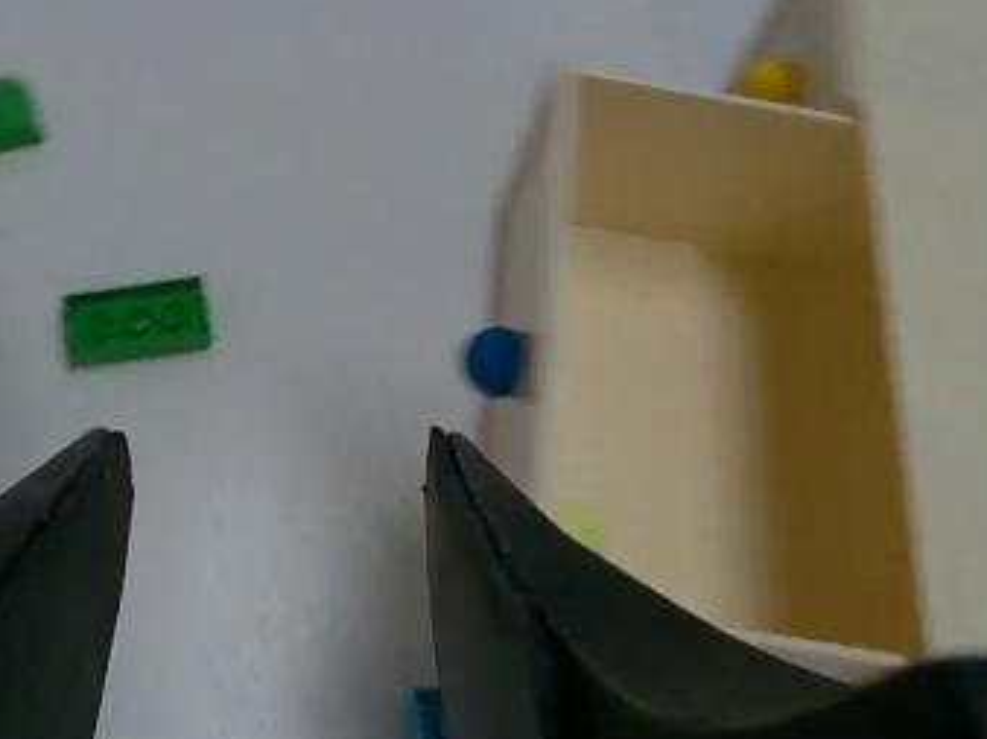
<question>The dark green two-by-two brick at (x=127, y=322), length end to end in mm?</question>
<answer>62 mm</answer>
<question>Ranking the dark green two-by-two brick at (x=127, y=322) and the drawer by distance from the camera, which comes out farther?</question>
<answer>The dark green two-by-two brick</answer>
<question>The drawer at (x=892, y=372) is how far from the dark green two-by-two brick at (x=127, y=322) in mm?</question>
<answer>325 mm</answer>
